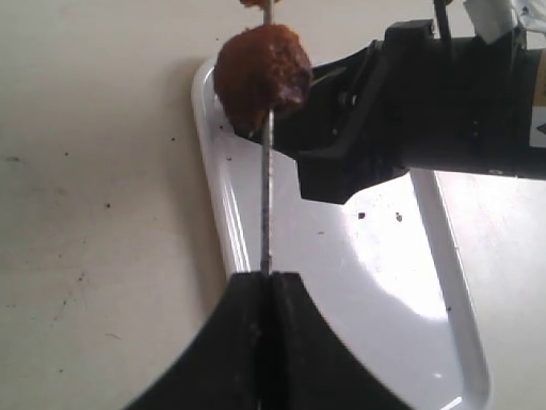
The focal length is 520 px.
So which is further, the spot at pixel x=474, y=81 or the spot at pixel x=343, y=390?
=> spot at pixel x=474, y=81
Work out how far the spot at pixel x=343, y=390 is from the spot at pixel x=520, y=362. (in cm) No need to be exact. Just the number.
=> 41
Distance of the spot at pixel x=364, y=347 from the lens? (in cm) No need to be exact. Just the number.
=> 33
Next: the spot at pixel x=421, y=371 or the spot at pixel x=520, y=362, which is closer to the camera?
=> spot at pixel x=421, y=371
